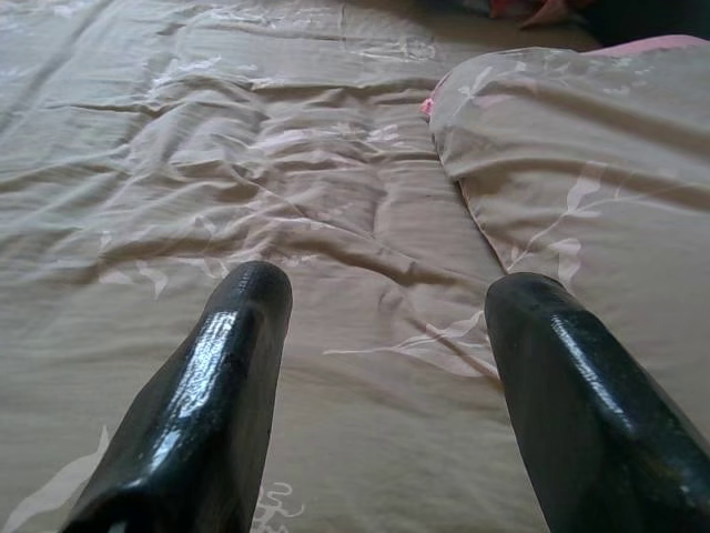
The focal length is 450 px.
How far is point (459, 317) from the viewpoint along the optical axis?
14.48 inches

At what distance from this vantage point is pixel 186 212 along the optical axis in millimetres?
440

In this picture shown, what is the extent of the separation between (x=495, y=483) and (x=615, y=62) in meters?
0.468

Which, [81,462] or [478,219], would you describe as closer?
[81,462]

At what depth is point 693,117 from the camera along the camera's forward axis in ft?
1.351

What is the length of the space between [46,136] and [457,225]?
18.64 inches

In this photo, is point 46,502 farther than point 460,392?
No

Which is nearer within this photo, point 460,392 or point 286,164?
point 460,392

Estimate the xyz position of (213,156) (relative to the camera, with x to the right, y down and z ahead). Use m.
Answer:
(-0.165, -0.130, 0.510)

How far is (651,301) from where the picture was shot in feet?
0.877

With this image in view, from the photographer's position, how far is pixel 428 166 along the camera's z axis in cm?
53.8

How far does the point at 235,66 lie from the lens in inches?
26.19

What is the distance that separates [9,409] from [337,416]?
215mm

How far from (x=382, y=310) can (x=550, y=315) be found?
0.980 ft

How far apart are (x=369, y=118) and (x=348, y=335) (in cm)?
36.0

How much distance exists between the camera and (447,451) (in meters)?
0.296

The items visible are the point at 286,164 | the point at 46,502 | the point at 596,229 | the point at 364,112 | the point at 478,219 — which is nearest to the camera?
the point at 46,502

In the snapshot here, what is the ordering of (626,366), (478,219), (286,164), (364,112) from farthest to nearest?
(364,112), (286,164), (478,219), (626,366)

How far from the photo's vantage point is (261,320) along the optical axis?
0.254ft

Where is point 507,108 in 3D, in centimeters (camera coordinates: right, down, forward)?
(14.4, -15.7, 43.2)

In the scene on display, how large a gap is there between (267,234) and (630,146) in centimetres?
32.9

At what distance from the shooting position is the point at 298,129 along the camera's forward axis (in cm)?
57.2

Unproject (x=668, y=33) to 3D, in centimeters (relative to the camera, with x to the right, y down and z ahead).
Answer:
(50.1, -38.4, 72.0)
